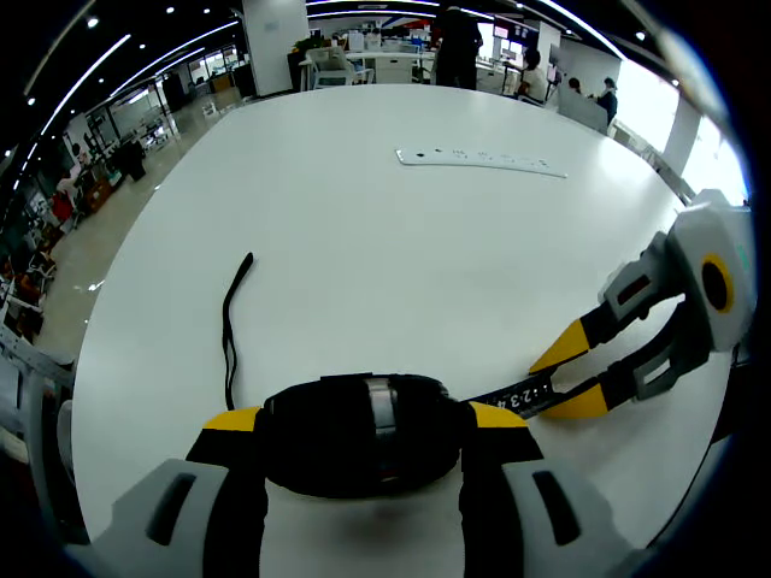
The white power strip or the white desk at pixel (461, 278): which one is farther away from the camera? The white power strip
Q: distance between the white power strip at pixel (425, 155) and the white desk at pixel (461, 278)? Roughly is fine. 21cm
